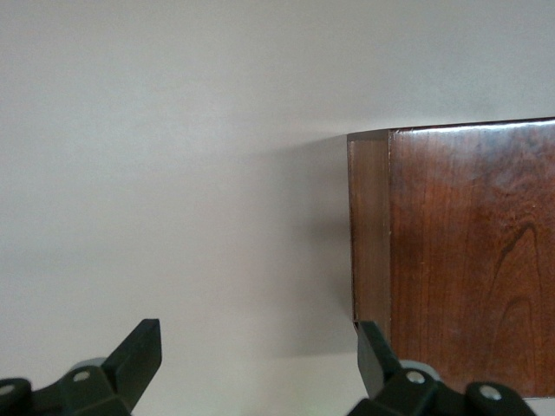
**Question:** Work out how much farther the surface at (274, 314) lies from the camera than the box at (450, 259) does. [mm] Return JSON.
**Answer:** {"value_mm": 240}

